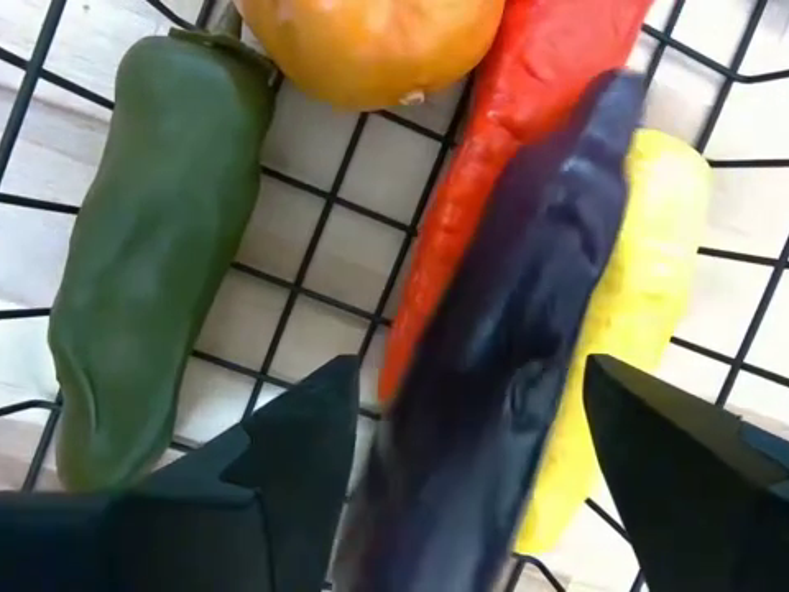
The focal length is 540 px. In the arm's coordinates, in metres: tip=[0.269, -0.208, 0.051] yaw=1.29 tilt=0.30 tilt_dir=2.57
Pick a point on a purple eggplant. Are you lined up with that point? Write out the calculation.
Purple eggplant: pixel (520, 329)
Going straight down, the gripper lands at: (482, 379)
Offset right in the picture ≈ 0.008 m
Offset up in the picture ≈ 0.009 m
Picture right, in the arm's axes = (cos(yaw), sin(yaw)) = (cos(1.29), sin(1.29)) = (0.277, 0.961)
Picture up, in the arm's axes = (-sin(yaw), cos(yaw)) = (-0.961, 0.277)
Move = offset right × picture right + offset up × picture up = 0.008 × (0.277, 0.961) + 0.009 × (-0.961, 0.277) = (-0.006, 0.010) m
Goal = tip + move = (0.269, -0.208) + (-0.006, 0.010) = (0.263, -0.198) m
Distance to move = √((-0.006)² + 0.010²) = 0.012 m
Lined up (within 0.02 m)? 0.012 < 0.02, so yes
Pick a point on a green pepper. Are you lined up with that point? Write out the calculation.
Green pepper: pixel (158, 247)
Going straight down, the gripper lands at: (482, 379)
Offset right in the picture ≈ -0.072 m
Offset up in the picture ≈ 0.027 m
Picture right, in the arm's axes = (cos(yaw), sin(yaw)) = (cos(1.29), sin(1.29)) = (0.277, 0.961)
Picture up, in the arm's axes = (-sin(yaw), cos(yaw)) = (-0.961, 0.277)
Move = offset right × picture right + offset up × picture up = -0.072 × (0.277, 0.961) + 0.027 × (-0.961, 0.277) = (-0.046, -0.062) m
Goal = tip + move = (0.269, -0.208) + (-0.046, -0.062) = (0.223, -0.270) m
Distance to move = √((-0.046)² + (-0.062)²) = 0.077 m
Lined up (within 0.02 m)? 0.077 ≥ 0.02, so no
